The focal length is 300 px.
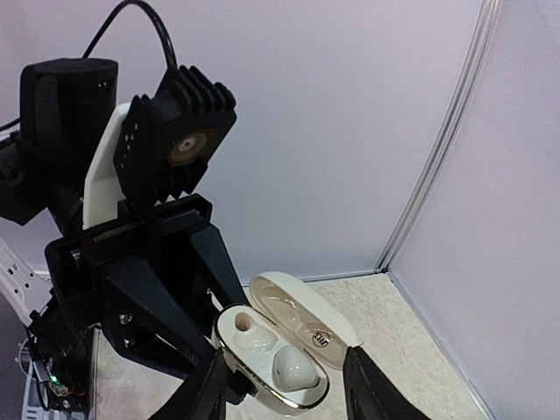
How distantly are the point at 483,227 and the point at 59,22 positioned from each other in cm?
85.3

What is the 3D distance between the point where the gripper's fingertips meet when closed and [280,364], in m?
0.003

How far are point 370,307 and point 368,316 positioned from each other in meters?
0.030

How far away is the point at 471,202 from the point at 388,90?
0.307 metres

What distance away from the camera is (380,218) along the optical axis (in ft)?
2.366

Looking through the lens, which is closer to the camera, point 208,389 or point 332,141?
point 208,389

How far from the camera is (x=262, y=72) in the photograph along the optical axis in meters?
0.442

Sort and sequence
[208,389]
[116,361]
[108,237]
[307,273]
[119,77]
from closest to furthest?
[208,389], [108,237], [119,77], [116,361], [307,273]

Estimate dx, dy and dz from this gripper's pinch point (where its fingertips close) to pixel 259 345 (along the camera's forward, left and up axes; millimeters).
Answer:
(11, 9, 1)

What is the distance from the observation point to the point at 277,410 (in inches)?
3.81

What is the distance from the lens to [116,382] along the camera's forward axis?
372 mm

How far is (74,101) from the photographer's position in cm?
13.2

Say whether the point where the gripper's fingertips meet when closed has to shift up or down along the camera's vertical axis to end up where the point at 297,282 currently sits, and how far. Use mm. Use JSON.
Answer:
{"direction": "up", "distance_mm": 24}

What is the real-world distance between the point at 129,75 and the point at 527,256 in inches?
29.96

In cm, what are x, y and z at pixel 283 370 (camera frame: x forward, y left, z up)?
(9.4, -0.1, -5.6)

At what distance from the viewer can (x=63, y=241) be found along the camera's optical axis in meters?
0.113

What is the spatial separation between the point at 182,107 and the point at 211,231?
0.081 m

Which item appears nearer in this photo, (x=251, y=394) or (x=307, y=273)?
(x=251, y=394)

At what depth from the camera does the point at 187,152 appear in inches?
4.27

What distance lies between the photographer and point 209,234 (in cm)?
15.3

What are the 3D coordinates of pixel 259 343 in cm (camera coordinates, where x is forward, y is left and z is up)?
(10.5, 0.8, -5.1)

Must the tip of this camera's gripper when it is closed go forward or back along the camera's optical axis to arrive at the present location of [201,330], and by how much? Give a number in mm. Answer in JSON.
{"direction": "forward", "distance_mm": 63}

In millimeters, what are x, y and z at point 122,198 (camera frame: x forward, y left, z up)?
(133, 78, 5)

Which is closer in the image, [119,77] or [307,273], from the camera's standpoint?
[119,77]

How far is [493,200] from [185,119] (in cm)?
64.1

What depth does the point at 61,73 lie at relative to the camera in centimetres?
12.0

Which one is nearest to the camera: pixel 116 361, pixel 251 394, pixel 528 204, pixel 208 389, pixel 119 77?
pixel 208 389
